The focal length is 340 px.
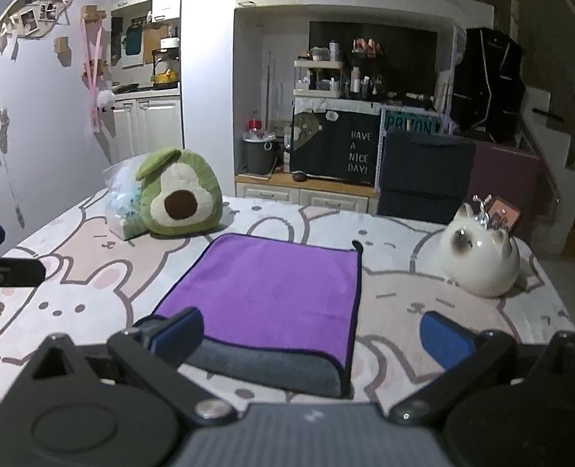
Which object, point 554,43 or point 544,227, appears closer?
point 554,43

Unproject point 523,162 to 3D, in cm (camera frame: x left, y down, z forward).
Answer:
(-138.3, -42.4, 159.5)

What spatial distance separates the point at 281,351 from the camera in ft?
1.315

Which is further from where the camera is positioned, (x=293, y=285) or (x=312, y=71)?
(x=312, y=71)

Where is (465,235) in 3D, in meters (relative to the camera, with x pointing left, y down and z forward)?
(-0.307, 0.003, 0.526)

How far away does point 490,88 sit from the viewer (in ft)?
5.328

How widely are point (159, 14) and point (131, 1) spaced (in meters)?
0.413

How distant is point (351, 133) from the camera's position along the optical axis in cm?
218.0

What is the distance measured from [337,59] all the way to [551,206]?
1846 millimetres

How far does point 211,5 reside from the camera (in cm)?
189.3

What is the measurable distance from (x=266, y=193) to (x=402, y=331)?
2099 mm

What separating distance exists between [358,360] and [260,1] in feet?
7.226

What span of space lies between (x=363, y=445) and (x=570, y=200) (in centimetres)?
267.3

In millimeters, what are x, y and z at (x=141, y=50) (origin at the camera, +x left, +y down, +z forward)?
(1428, -1741, 2660)

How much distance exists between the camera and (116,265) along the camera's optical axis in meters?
0.588

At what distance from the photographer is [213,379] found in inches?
14.98

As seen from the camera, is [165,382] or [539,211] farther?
[539,211]

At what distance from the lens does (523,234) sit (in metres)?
1.891

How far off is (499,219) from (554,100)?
1.923 meters

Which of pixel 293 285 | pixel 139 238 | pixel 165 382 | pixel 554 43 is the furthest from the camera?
pixel 554 43

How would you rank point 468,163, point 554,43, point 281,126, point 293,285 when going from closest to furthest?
point 293,285
point 468,163
point 554,43
point 281,126

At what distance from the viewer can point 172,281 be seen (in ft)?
1.817

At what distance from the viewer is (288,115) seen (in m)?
2.604
